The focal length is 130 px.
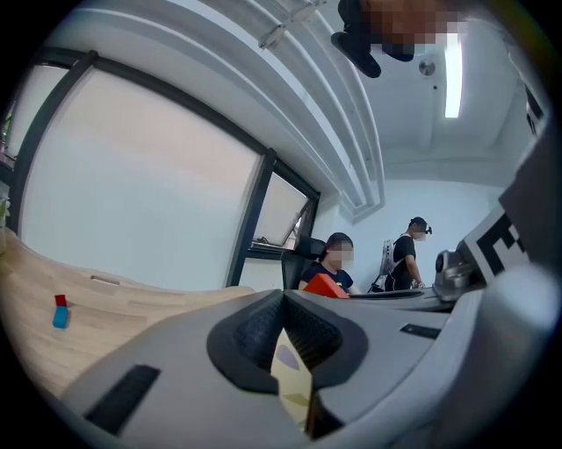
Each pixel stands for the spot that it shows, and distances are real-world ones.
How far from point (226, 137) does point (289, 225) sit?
3.995ft

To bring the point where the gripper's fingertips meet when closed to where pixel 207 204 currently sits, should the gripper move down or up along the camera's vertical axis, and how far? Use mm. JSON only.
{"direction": "up", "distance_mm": 169}

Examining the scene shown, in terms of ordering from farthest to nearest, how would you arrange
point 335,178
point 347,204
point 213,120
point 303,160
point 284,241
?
1. point 347,204
2. point 284,241
3. point 335,178
4. point 303,160
5. point 213,120

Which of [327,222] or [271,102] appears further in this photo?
[327,222]

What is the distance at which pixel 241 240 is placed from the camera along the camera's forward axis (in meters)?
0.96

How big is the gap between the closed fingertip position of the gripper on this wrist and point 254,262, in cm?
105.5

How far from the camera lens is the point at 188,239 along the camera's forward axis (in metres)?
0.76

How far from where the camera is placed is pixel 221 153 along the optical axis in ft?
2.81

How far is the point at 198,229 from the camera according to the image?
31.52 inches

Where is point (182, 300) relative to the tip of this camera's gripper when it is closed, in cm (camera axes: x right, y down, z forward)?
(-36.3, 23.6, 26.8)

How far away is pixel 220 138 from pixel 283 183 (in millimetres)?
762

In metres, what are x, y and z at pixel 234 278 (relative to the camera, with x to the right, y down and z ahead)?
(-0.337, 0.424, 0.912)

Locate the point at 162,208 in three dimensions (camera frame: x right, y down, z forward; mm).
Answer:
(-688, -79, 633)

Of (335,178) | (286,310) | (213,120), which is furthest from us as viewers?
(335,178)

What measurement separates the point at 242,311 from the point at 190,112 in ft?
3.73

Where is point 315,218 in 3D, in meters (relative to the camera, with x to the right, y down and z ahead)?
(0.466, -0.037, 1.663)

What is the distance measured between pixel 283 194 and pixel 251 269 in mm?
854

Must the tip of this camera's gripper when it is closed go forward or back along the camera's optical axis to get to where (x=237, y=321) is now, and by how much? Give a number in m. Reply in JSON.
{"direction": "back", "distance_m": 0.052}

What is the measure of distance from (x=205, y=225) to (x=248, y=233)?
32.1 cm

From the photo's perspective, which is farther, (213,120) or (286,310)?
(213,120)

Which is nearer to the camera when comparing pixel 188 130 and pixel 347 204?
pixel 188 130

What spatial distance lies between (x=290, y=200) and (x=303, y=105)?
0.99m

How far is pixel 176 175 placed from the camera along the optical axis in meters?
0.67

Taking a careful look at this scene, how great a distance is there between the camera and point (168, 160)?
0.62 m

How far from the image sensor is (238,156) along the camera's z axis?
0.95 metres

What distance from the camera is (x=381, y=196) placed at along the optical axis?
170.0 cm

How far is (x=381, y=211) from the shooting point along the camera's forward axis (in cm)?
198.4
